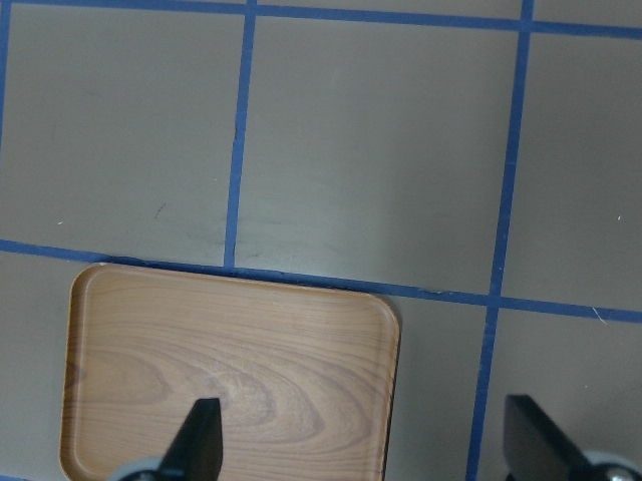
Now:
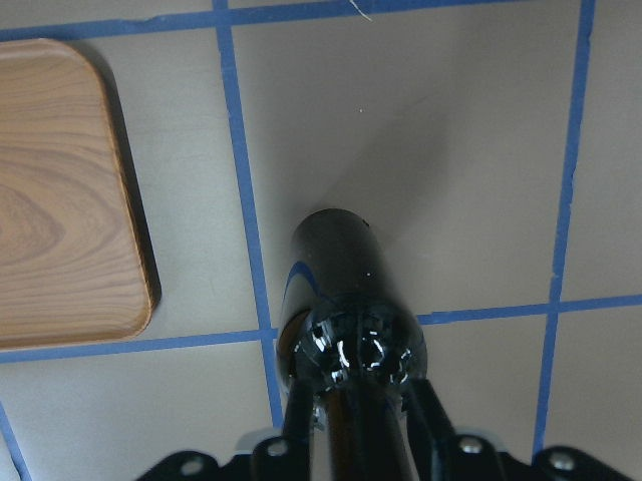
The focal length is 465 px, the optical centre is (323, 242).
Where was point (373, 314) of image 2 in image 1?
out of view
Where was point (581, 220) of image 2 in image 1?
out of view
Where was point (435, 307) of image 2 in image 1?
out of view
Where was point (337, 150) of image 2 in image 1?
[560, 412]
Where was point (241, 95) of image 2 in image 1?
[493, 356]
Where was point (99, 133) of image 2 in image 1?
[380, 362]
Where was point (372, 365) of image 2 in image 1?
out of view
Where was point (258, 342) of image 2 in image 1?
out of view
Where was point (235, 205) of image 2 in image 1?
[465, 437]
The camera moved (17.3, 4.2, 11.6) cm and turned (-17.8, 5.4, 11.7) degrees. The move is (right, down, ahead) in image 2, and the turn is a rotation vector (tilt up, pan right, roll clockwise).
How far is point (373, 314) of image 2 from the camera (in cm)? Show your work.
In image 1: out of view, so can't triangulate
Depth by eye ≈ 20.8 cm
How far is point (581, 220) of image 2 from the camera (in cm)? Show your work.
In image 1: out of view, so can't triangulate
Depth by eye ≈ 36.3 cm
